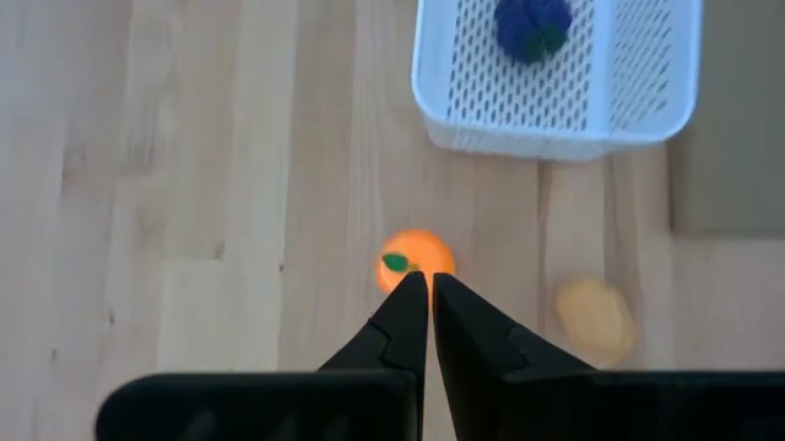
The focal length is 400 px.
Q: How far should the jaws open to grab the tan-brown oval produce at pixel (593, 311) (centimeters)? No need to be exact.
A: 4 cm, roughly.
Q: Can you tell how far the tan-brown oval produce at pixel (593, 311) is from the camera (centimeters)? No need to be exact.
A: Somewhere near 26 cm.
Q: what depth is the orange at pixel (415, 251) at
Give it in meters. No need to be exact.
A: It's roughly 0.25 m from the lens.
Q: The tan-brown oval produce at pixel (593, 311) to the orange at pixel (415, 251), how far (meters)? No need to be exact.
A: My estimate is 0.12 m.
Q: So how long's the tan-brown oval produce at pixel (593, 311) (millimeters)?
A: About 59 mm, I think.
